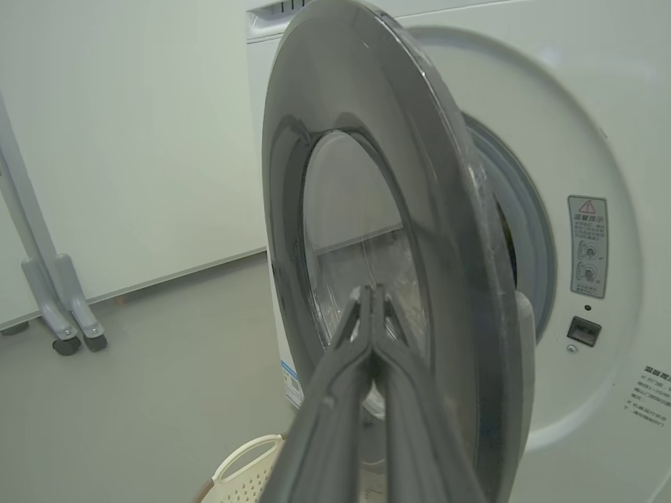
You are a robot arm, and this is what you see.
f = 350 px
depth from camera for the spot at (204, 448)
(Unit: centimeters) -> I'd estimate 70.4 centimeters.
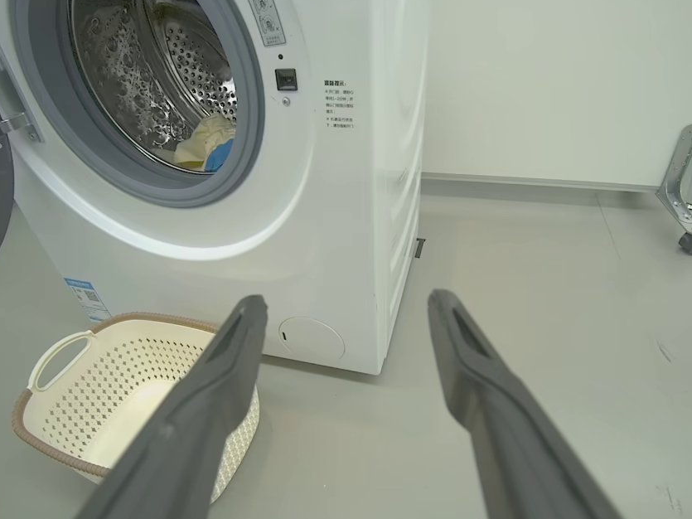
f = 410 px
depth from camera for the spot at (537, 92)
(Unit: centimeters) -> I'd estimate 91.5 centimeters.
